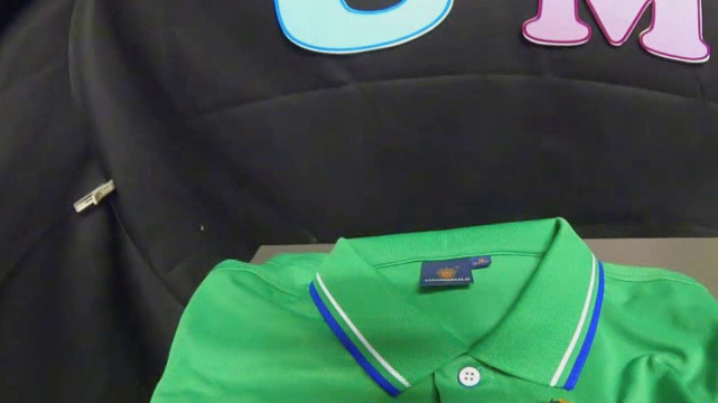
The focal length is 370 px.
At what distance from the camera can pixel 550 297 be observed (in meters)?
0.15

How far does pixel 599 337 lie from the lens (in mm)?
133

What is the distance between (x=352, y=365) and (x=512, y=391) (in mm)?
75

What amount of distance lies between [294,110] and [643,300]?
63.1 cm

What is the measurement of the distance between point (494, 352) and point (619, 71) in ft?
2.03

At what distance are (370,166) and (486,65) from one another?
0.970 feet

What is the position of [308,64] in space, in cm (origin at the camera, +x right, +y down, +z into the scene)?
(-10.1, -27.5, 60.1)

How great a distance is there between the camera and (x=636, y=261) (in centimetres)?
18.6

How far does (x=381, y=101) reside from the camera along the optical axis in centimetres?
61.9

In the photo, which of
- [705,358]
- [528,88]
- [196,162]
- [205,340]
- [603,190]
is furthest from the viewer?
[196,162]

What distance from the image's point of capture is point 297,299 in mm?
211

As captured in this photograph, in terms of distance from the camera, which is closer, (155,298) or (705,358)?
(705,358)

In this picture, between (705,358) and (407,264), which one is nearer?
(705,358)

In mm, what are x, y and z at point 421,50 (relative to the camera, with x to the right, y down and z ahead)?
(84, -288, 556)

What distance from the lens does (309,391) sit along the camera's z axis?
0.484 feet

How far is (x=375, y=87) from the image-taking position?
0.61 m

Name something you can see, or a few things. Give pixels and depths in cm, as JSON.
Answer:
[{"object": "grey table", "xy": [708, 264], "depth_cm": 16.2}, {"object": "green polo shirt", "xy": [453, 374], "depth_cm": 13.6}]

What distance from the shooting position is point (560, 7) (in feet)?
1.50
